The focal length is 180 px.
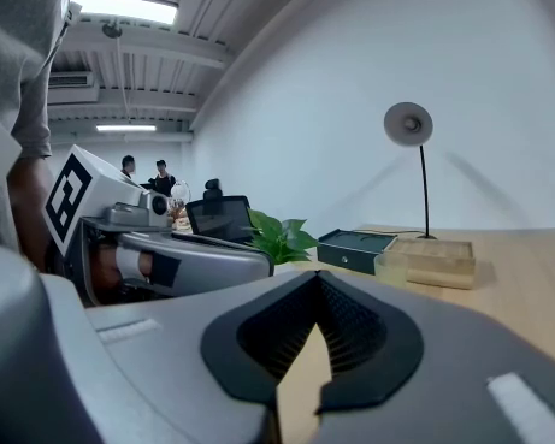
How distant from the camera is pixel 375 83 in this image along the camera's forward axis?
68.3 centimetres

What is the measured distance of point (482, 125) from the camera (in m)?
0.369

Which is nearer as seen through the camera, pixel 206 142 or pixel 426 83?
pixel 426 83

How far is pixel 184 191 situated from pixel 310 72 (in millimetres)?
1421

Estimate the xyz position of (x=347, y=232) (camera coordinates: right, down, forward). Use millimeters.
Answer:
(259, 47, 656)

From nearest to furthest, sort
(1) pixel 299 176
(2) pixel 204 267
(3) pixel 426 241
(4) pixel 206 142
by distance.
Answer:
(2) pixel 204 267 → (3) pixel 426 241 → (1) pixel 299 176 → (4) pixel 206 142

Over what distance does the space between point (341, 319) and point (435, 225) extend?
2.915 ft

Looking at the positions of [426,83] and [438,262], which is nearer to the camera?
[438,262]

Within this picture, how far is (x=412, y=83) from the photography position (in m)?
0.538

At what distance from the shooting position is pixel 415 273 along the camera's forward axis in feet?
1.193

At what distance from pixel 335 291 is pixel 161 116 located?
5.093 m

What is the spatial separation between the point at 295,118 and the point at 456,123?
3.475 ft

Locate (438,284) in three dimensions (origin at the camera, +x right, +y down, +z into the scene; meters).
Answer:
(0.362, 0.168, 0.323)

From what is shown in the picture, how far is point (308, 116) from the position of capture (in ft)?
3.631

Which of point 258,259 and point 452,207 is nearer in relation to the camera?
point 258,259

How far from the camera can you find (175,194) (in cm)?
157.9

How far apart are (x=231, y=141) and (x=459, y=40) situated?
92.44 inches

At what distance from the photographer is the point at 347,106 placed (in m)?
0.856

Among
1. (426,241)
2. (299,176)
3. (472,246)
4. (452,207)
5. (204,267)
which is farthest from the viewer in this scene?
(299,176)

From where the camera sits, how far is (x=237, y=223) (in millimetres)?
1402

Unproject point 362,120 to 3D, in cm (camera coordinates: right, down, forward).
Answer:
(45.1, -54.4, 80.8)

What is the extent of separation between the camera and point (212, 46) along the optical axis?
5.481 ft

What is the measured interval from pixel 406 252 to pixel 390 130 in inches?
14.06
